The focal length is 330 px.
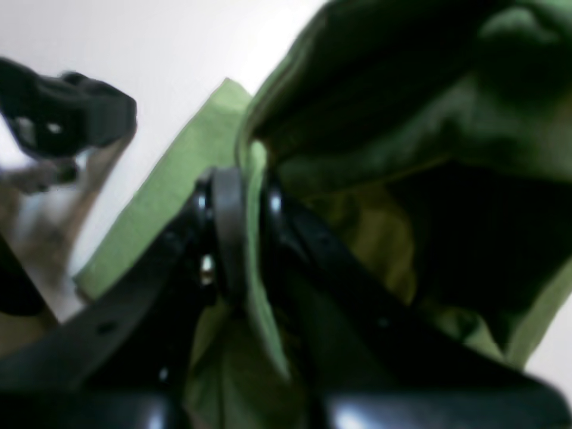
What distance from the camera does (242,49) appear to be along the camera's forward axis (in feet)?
0.741

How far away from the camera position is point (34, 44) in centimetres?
21.6

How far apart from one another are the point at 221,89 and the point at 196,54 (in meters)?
0.032

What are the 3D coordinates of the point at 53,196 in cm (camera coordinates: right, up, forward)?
(-15.8, 1.2, 20.4)

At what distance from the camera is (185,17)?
0.745 feet

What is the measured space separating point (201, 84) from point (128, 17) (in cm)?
7.6

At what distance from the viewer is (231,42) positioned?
22.6 cm

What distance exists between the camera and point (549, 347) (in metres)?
0.211

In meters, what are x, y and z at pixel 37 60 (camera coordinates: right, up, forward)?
(-0.179, 0.111, 0.215)

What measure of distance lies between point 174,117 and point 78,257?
11.2 cm

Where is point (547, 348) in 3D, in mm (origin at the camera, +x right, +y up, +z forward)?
(154, -80, 210)

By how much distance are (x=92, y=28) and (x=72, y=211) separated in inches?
5.26

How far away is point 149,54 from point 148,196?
10.4 cm

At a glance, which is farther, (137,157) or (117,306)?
(137,157)

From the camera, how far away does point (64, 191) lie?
20.5 centimetres

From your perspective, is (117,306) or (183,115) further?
(183,115)

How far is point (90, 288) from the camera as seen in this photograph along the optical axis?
7.51 inches

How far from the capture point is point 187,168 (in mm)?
206

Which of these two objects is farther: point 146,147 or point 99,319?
point 146,147

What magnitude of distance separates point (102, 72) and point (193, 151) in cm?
9.1

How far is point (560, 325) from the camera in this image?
0.700ft
